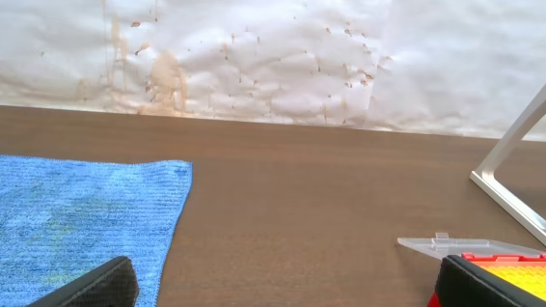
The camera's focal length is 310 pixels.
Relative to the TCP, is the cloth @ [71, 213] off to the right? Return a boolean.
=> false
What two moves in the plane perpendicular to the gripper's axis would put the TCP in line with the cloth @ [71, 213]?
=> left 24.1 cm, down 13.0 cm
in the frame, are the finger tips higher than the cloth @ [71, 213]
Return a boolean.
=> false
